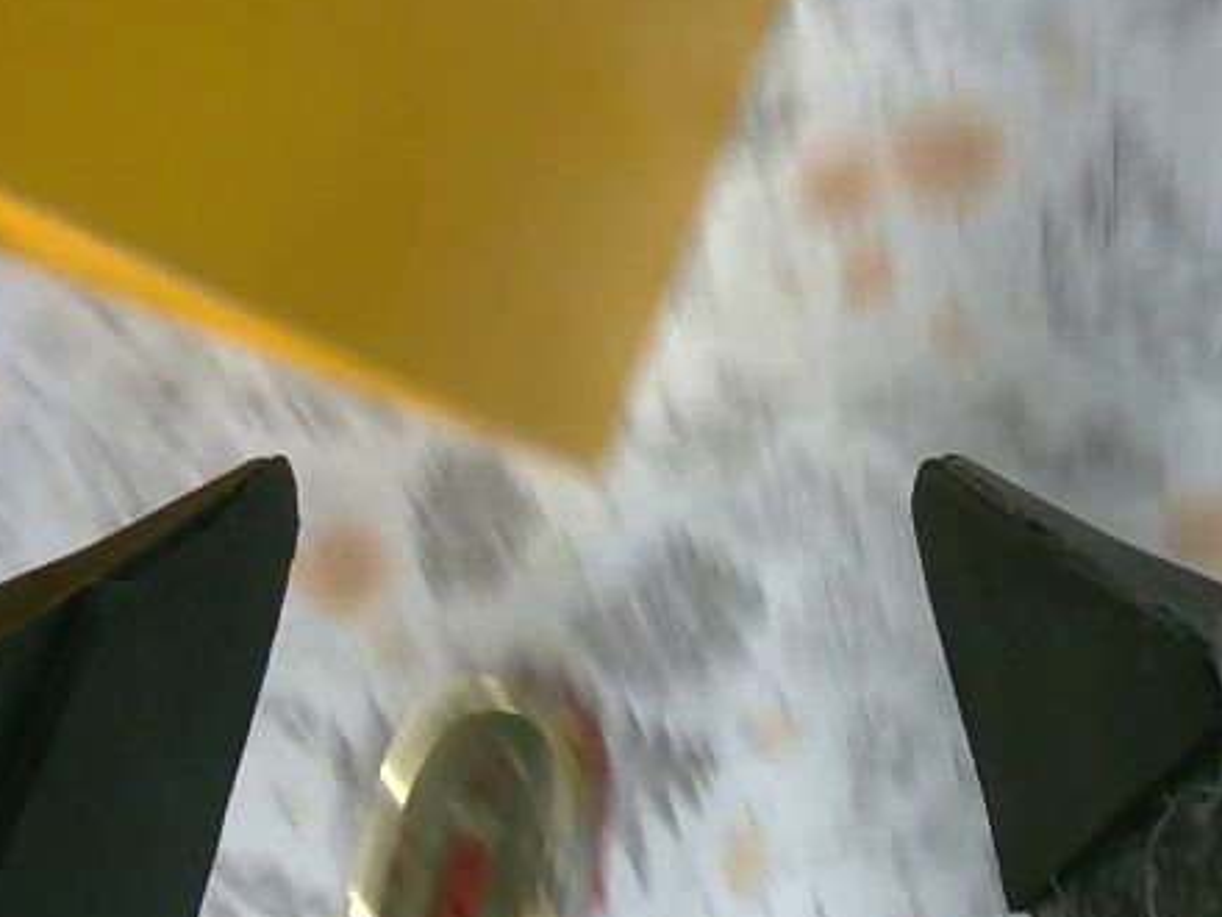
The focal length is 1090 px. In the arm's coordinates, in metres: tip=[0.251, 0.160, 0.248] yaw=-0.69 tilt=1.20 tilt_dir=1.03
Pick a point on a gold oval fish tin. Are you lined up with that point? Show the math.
Gold oval fish tin: pixel (476, 893)
Going straight down, the gripper lands at: (870, 606)
Offset right in the picture ≈ -0.125 m
Offset up in the picture ≈ -0.090 m
Picture right, in the arm's axes = (cos(yaw), sin(yaw)) = (cos(-0.69), sin(-0.69)) = (0.771, -0.637)
Picture up, in the arm's axes = (-sin(yaw), cos(yaw)) = (0.637, 0.771)
Move = offset right × picture right + offset up × picture up = -0.125 × (0.771, -0.637) + (-0.090) × (0.637, 0.771) = (-0.154, 0.010) m
New position = tip + move = (0.251, 0.160) + (-0.154, 0.010) = (0.097, 0.170) m
Length of the move = √((-0.154)² + 0.010²) = 0.154 m
Lined up (within 0.02 m)? 0.154 ≥ 0.02, so no
